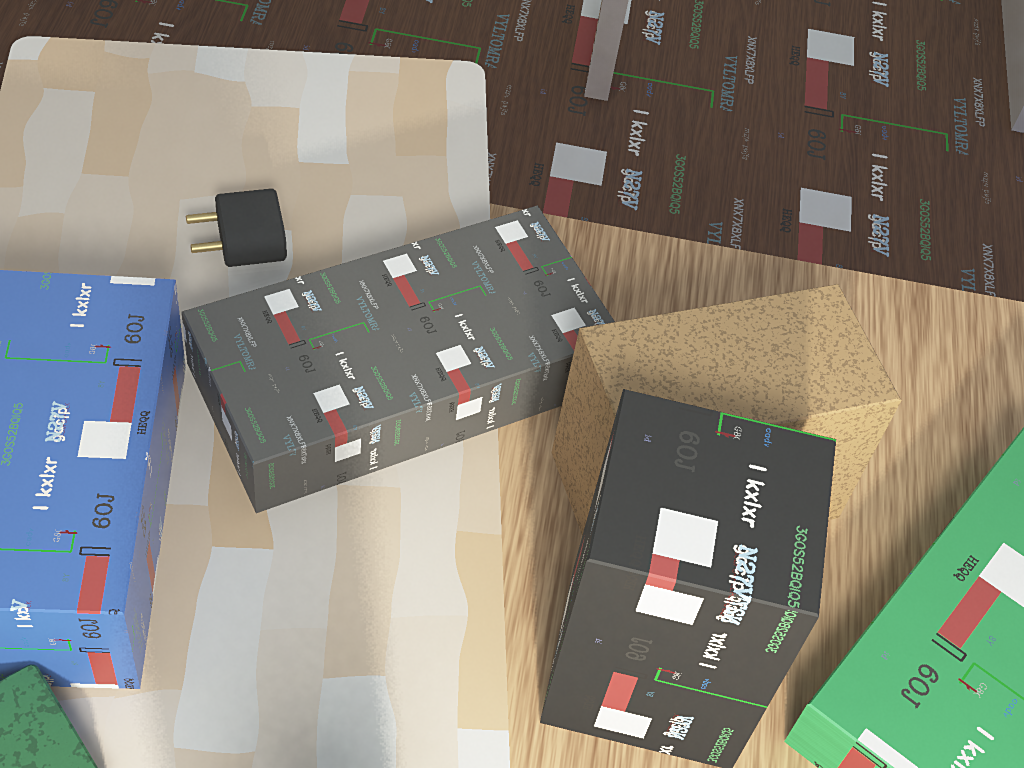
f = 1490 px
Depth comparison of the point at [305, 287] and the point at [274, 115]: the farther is the point at [274, 115].
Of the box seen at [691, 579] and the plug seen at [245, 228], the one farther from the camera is the plug.
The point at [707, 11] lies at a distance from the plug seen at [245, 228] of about 60.8 in.
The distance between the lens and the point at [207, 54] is 31.7 in.
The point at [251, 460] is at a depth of 23.9 in.
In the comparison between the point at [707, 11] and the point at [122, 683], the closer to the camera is the point at [122, 683].
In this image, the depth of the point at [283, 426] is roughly 24.4 in.
